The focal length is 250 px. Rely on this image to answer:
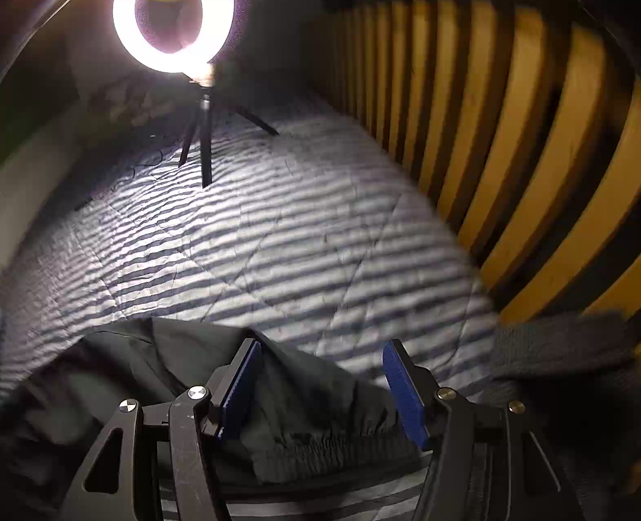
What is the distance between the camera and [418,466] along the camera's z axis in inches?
5.32

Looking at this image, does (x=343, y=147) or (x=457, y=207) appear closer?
(x=457, y=207)

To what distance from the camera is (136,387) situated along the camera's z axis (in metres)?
0.156

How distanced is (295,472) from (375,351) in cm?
12.1

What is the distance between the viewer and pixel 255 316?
231mm

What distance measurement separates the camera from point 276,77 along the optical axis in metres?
0.891

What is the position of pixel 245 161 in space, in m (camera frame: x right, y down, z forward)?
(-0.132, -0.178, 0.410)

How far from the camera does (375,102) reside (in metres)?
0.403

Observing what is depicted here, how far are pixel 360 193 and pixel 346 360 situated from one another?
217mm

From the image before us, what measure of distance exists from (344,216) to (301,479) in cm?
27.6

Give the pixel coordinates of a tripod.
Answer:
(175,32)

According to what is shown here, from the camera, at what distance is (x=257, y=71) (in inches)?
33.82

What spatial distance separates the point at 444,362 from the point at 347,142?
0.388m

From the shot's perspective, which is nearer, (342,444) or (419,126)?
(342,444)

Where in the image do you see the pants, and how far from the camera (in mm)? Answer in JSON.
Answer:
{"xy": [164, 363], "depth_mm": 178}

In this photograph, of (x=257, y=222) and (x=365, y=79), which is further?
(x=365, y=79)

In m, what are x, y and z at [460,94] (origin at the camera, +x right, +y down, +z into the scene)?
(0.154, -0.189, 0.204)

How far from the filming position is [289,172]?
37.2cm

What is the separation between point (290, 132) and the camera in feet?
1.540
